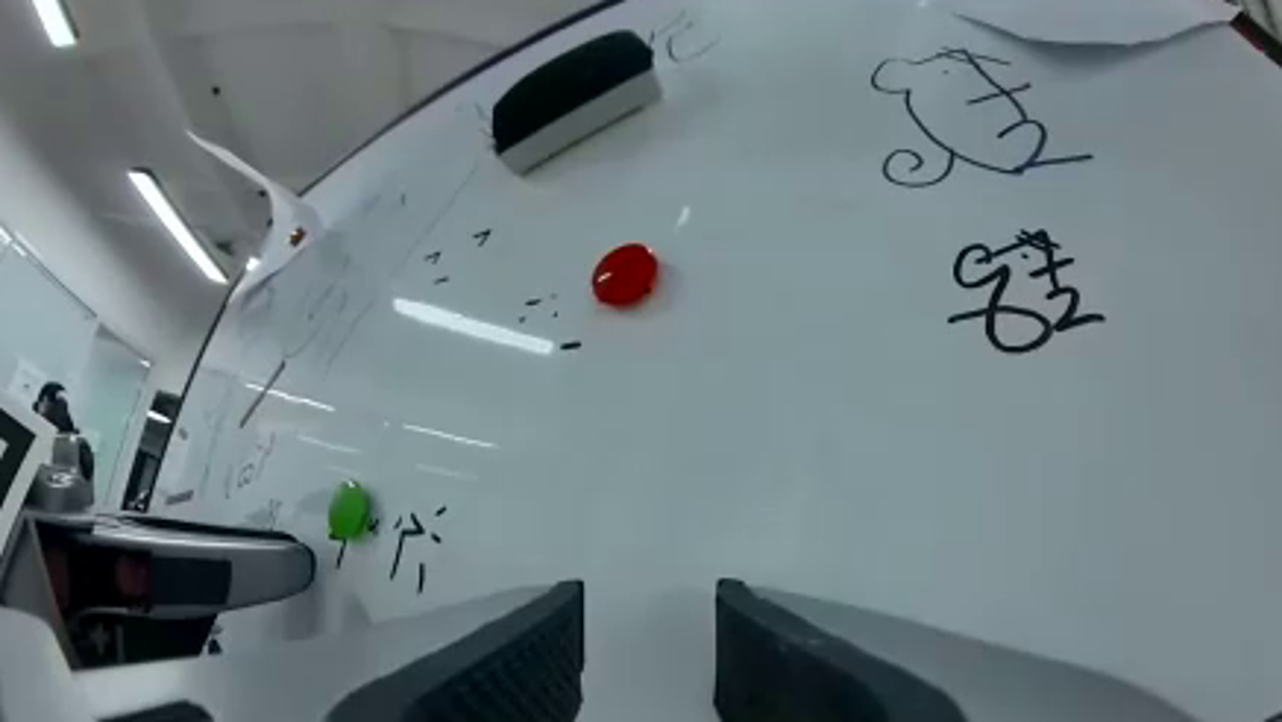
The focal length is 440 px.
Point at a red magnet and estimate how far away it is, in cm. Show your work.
Location: (626, 274)
Opposite edges: (599, 303), (649, 253)
Span in the image = √((649 − 599)² + (303 − 253)²) = 71 px
True span ≈ 2.9 cm
Depth = focal length × true span / span in the image = 440 × 2.9 / 71 = 18.0 cm
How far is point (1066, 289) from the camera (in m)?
0.11
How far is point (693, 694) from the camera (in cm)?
10.6
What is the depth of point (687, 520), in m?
0.13
